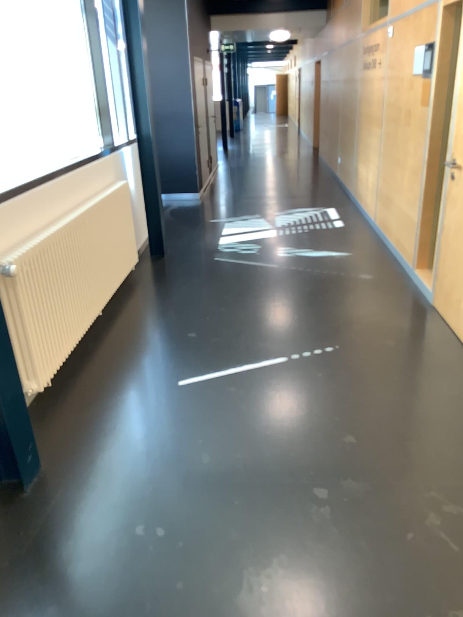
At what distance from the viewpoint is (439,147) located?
3799 mm

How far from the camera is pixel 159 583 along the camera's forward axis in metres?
1.75

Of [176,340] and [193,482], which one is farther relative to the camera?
[176,340]

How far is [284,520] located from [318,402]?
836 millimetres

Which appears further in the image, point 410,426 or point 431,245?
point 431,245

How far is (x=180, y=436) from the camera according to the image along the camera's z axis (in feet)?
8.17

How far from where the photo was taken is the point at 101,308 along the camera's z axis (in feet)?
12.6

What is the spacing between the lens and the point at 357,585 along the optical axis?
5.62 feet

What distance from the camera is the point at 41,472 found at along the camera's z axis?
7.46 ft

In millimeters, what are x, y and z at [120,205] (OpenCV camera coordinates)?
(-931, -821, 4305)

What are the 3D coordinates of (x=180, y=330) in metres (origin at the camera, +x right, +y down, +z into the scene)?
(-0.35, 0.20, 3.57)

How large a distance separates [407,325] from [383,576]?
2.03 meters

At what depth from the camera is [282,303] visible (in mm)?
3928

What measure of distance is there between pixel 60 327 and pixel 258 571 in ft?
5.89

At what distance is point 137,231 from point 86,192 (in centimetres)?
118

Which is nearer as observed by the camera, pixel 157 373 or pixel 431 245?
pixel 157 373

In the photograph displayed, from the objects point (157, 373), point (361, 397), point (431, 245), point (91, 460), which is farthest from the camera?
point (431, 245)

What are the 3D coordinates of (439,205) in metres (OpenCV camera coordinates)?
(1.59, -0.74, 3.87)

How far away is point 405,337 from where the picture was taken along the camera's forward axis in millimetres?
3320

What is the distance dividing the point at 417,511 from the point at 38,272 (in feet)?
6.91

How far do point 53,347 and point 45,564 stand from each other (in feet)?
4.16

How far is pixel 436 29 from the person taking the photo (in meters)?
3.68

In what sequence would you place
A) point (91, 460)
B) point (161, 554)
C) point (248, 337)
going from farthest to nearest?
point (248, 337) → point (91, 460) → point (161, 554)
